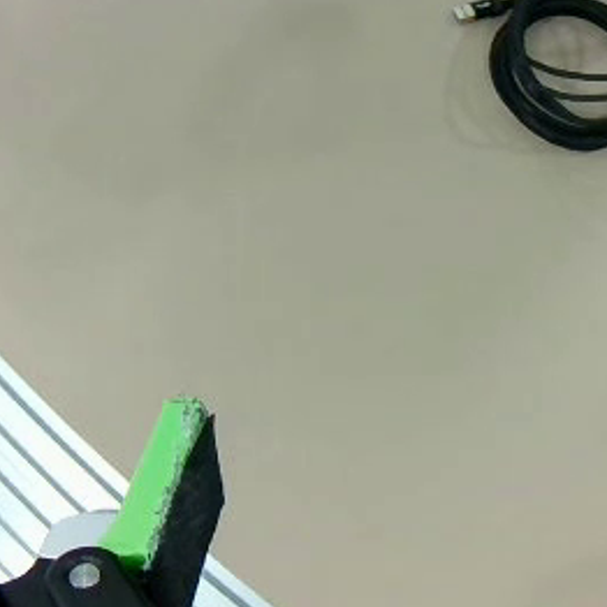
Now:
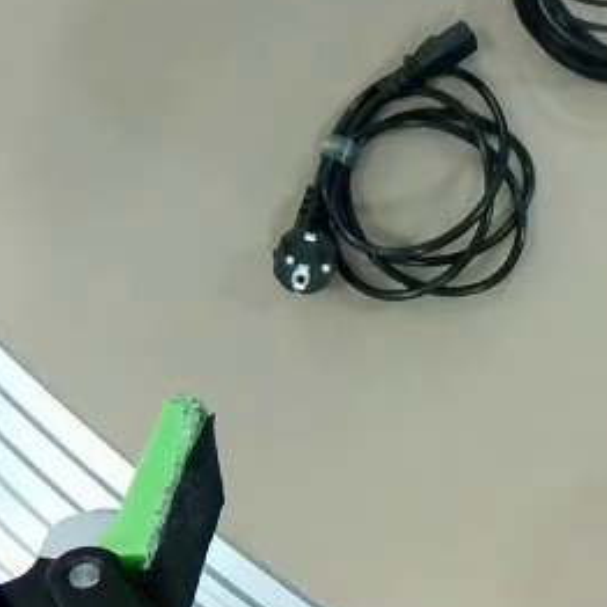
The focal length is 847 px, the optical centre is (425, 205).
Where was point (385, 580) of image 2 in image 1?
[353, 599]
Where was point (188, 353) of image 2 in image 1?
[178, 379]
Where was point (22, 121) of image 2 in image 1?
[33, 158]
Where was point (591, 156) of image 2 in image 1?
[556, 214]
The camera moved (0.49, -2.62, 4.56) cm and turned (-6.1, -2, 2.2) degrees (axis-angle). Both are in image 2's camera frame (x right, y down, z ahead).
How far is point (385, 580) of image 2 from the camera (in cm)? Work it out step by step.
In image 1: (353, 599)
Lens distortion: too large to triangulate
Depth ≈ 44.9 cm
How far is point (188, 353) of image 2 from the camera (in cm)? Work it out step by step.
In image 1: (178, 379)
Lens distortion: too large to triangulate
Depth ≈ 47.1 cm
